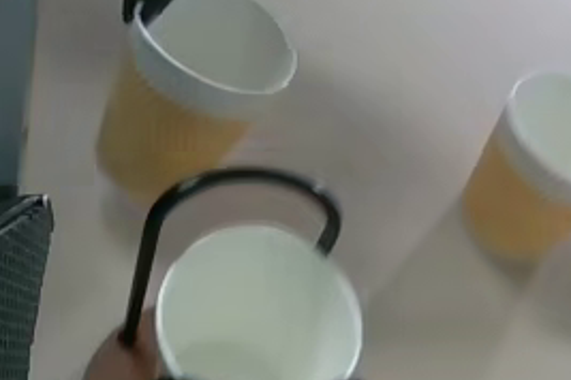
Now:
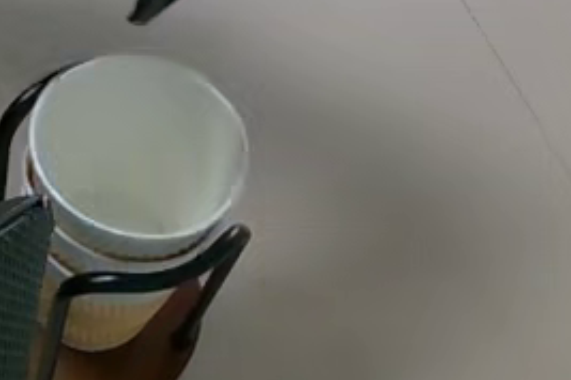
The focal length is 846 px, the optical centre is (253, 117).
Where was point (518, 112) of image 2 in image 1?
out of view
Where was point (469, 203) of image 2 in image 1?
out of view
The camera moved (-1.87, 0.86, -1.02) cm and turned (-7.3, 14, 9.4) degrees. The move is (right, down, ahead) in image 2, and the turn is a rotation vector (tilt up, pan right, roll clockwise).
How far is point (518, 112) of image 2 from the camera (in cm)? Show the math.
Same point in image 1: out of view, so can't triangulate
Depth by eye: about 53.0 cm
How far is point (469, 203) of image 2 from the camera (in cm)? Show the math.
Same point in image 1: out of view, so can't triangulate
Depth by eye: about 47.5 cm
